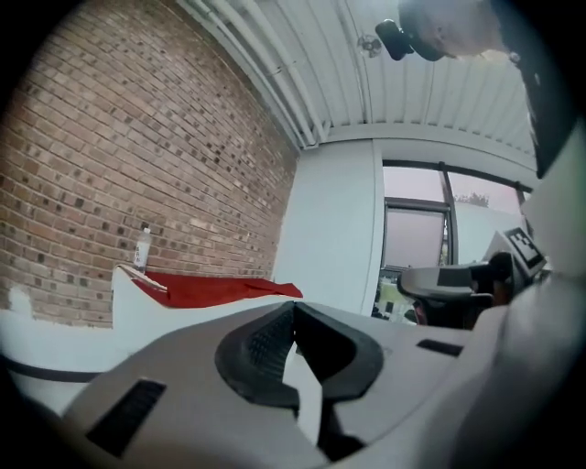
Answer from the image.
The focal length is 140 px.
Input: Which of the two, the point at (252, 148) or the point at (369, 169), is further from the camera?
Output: The point at (369, 169).
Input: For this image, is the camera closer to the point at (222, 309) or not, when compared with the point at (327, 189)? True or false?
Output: True.
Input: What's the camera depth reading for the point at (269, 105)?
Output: 127 cm.
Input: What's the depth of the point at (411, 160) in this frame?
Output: 154 cm.
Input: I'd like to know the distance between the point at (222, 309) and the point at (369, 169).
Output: 196 cm.
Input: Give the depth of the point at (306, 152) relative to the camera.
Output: 202 cm.
